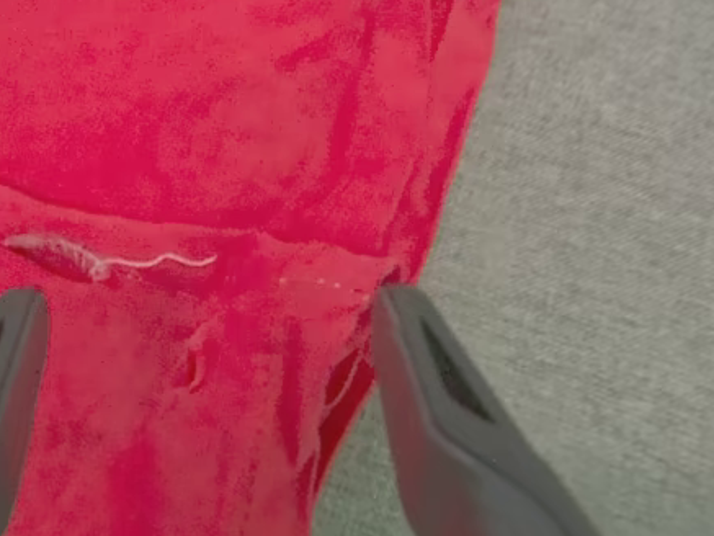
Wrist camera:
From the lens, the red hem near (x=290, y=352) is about 15 centimeters away.
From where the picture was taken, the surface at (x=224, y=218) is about 16 centimeters away.
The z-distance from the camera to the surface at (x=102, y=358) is 15 centimeters.
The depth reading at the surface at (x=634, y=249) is 18 centimeters.
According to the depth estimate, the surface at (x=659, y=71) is 20 centimeters from the camera.
